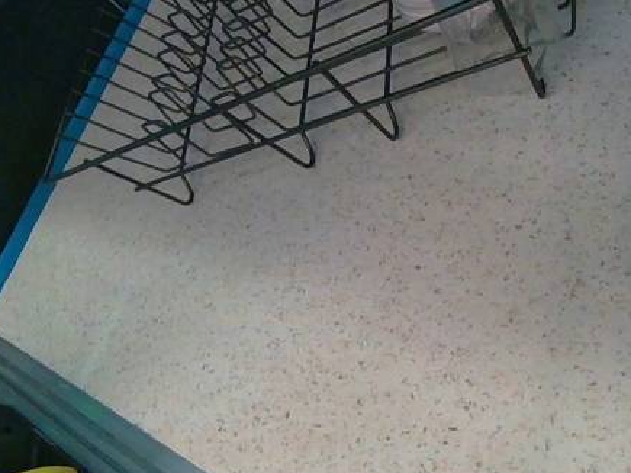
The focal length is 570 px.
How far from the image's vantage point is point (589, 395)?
28.3cm

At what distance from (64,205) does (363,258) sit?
1.520ft

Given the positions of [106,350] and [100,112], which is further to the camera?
[100,112]

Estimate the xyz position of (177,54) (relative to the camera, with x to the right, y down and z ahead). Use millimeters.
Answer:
(-152, -202, 663)

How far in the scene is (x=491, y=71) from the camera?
0.416 m

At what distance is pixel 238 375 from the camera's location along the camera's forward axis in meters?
0.434

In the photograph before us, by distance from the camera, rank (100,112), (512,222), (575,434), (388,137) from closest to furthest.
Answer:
(575,434) < (512,222) < (388,137) < (100,112)

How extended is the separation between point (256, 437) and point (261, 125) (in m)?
0.289

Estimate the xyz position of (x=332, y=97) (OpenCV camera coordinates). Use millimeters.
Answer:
(16, -120, 506)

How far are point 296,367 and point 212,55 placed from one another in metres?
0.401

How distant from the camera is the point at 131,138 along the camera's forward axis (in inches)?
27.00

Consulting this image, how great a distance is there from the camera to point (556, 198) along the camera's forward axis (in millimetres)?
342

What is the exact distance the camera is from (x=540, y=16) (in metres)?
0.340

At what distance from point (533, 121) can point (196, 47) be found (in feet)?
1.369

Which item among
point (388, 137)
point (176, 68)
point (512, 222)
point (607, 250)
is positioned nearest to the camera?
point (607, 250)

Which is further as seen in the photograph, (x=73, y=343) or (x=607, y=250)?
(x=73, y=343)

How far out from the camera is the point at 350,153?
1.527 feet

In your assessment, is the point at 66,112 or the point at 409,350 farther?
the point at 66,112

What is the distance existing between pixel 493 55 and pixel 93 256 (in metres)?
0.459

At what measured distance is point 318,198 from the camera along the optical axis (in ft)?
1.526

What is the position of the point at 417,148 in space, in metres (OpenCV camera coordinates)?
(0.076, -0.065, 0.425)

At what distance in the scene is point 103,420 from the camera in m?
0.506

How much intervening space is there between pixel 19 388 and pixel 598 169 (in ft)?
1.940
